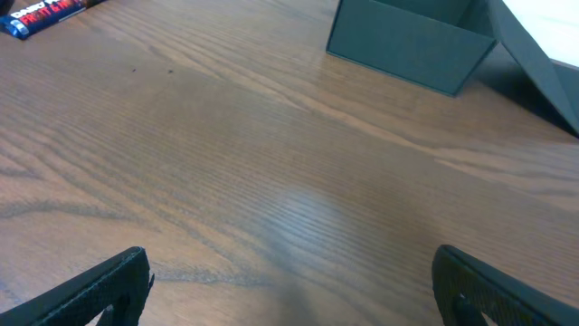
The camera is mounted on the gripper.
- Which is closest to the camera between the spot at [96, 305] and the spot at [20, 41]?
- the spot at [96, 305]
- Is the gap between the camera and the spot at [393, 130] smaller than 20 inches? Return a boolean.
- true
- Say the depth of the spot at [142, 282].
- 3.6 inches
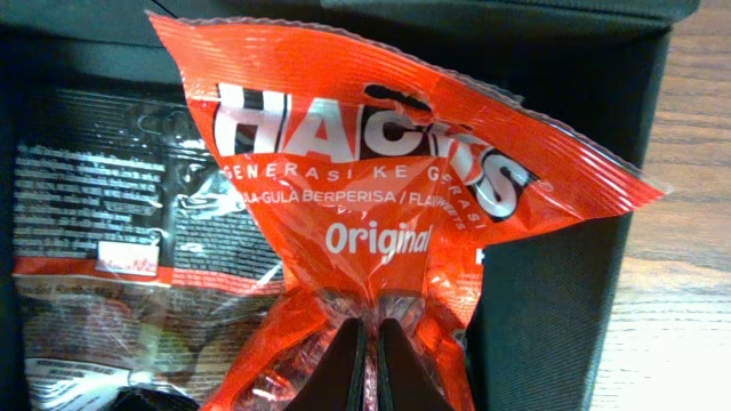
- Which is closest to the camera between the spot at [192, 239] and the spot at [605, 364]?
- the spot at [192, 239]
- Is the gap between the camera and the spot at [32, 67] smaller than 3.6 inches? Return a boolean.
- false
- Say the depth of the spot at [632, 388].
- 7.8 inches
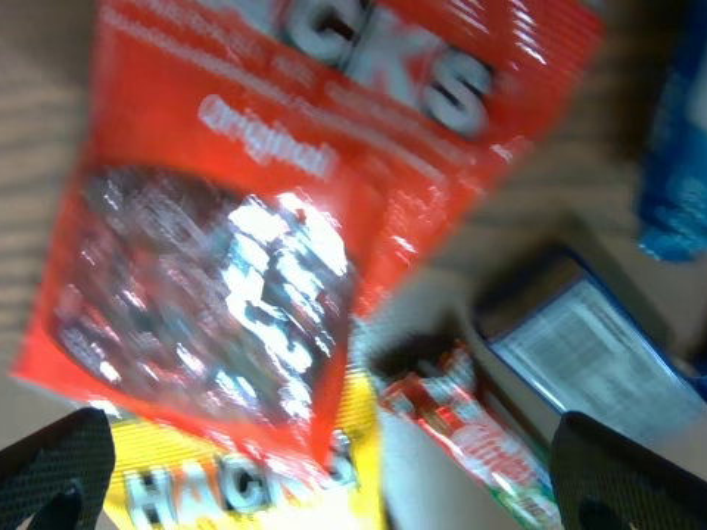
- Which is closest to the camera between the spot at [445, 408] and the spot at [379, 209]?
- the spot at [379, 209]
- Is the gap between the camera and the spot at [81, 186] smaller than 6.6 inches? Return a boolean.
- true
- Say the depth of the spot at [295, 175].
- 4.5 inches
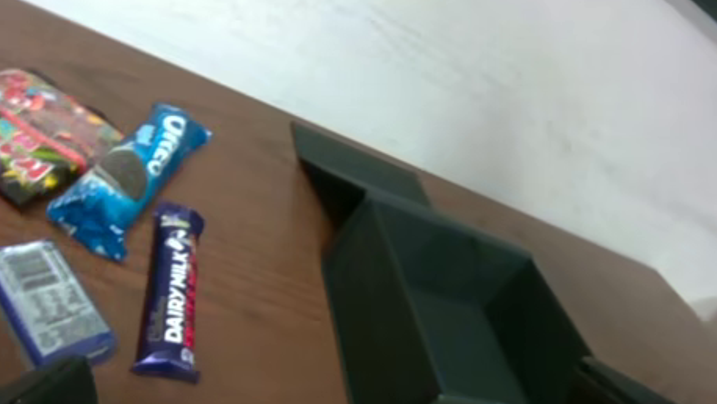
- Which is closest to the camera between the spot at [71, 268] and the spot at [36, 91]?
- the spot at [71, 268]
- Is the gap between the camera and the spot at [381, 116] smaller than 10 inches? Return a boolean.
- false
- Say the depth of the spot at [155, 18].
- 22.4 inches
